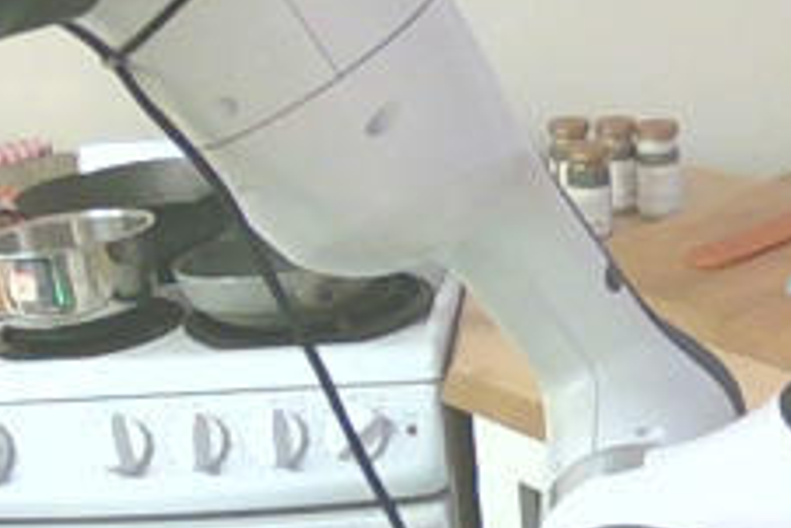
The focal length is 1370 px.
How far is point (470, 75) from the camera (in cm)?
47.5
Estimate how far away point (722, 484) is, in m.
0.554
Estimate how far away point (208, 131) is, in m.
0.465
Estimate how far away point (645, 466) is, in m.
0.576
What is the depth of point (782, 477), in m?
0.545
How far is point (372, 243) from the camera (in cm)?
47.9
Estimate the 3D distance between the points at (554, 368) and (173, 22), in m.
0.272
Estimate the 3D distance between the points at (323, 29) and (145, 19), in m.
0.057
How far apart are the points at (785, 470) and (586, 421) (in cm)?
11.1
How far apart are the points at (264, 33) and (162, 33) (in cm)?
3.4
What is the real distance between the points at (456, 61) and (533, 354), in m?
0.205
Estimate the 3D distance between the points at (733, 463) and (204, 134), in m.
0.246
